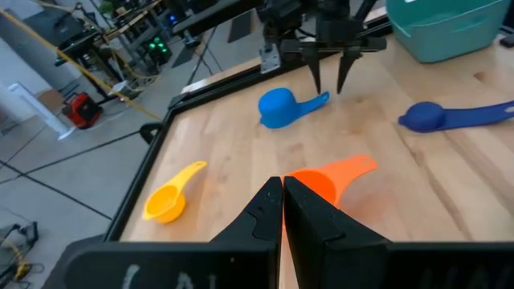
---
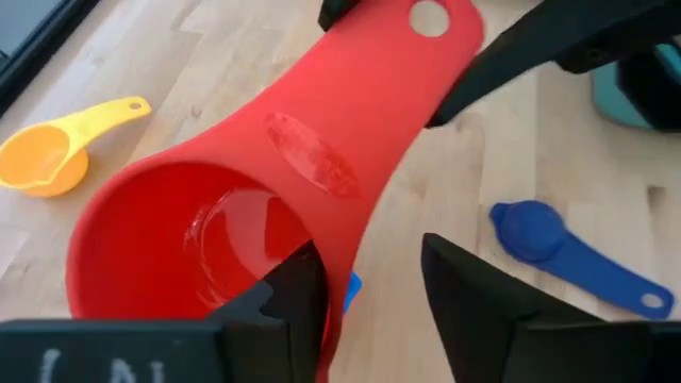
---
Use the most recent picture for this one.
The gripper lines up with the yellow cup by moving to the left.
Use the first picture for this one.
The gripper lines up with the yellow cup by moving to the left.
